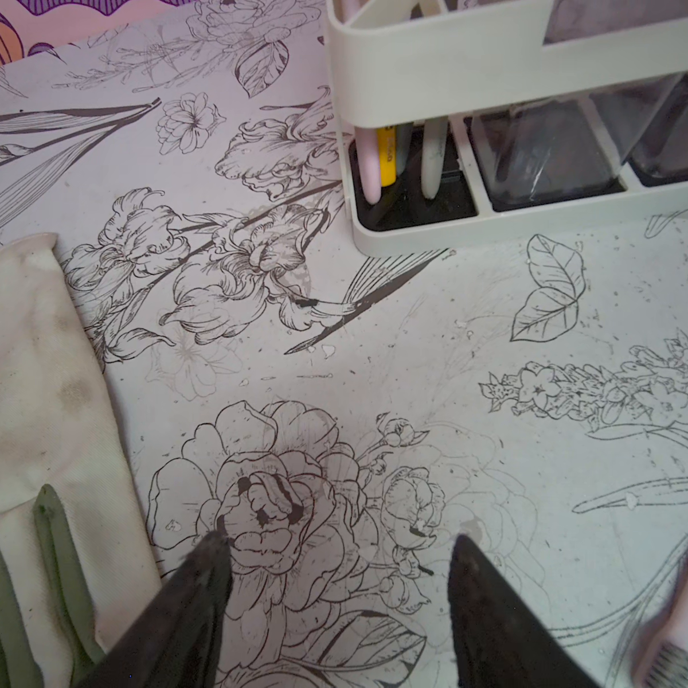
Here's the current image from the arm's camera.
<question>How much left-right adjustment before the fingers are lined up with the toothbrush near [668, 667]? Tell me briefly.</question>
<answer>Approximately 113 millimeters right.</answer>
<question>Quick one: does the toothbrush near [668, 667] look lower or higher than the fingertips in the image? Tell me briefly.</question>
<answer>In the image, the toothbrush near [668, 667] appears lower than the fingertips.</answer>
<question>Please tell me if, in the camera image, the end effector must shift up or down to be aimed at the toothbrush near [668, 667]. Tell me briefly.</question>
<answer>It's down.</answer>
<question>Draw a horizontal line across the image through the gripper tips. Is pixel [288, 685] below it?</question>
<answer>Yes.</answer>
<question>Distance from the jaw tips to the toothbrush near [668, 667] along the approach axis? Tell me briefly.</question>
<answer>That'd be 7 millimeters.</answer>
